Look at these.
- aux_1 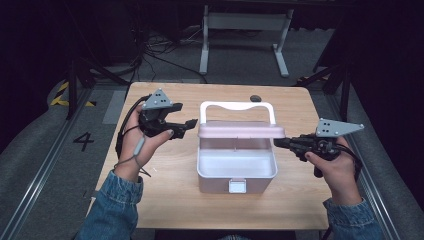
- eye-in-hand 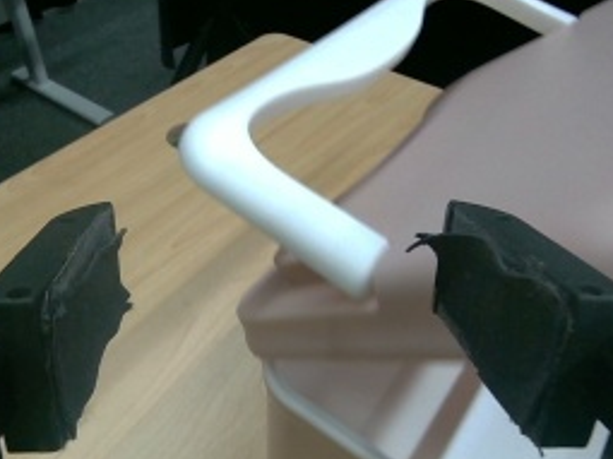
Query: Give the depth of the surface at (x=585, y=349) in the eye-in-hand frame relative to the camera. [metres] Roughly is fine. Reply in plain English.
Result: The camera sees the surface at (x=585, y=349) in the eye-in-hand frame at a depth of 0.08 m.
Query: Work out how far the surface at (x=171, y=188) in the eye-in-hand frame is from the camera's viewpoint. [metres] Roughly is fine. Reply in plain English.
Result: The depth of the surface at (x=171, y=188) in the eye-in-hand frame is 0.47 m.
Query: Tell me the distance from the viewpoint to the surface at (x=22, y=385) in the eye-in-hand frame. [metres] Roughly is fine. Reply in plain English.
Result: The distance from the camera to the surface at (x=22, y=385) in the eye-in-hand frame is 0.07 m.
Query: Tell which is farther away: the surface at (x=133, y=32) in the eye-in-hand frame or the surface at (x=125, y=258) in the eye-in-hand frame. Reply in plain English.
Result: For the surface at (x=133, y=32) in the eye-in-hand frame versus the surface at (x=125, y=258) in the eye-in-hand frame, the deeper object is the surface at (x=133, y=32) in the eye-in-hand frame.
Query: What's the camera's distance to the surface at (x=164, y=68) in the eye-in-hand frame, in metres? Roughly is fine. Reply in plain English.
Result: Along the camera's viewing axis, the surface at (x=164, y=68) in the eye-in-hand frame is 1.95 m out.
